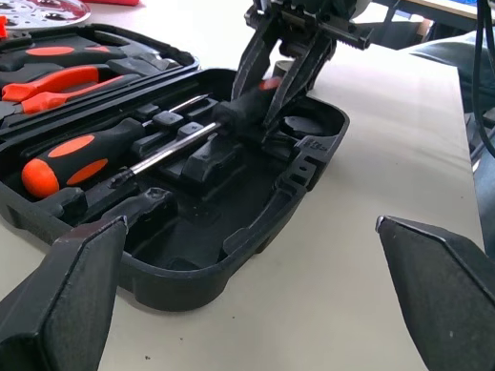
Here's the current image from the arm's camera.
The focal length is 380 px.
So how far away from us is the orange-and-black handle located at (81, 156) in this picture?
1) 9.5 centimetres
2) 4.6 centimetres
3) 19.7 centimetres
3
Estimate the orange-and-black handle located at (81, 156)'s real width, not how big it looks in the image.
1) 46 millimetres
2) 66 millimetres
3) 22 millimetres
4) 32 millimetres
3
